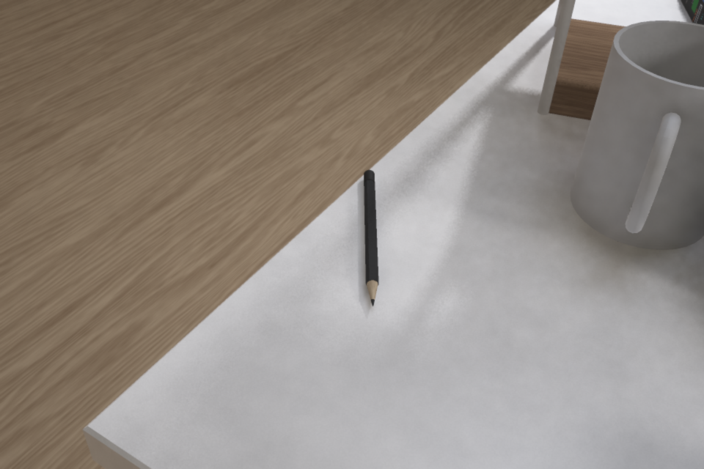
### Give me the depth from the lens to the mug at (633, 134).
43 centimetres

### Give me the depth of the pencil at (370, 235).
45 centimetres

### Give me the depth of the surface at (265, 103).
211 centimetres

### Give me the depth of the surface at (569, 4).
53 centimetres

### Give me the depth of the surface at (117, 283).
152 centimetres

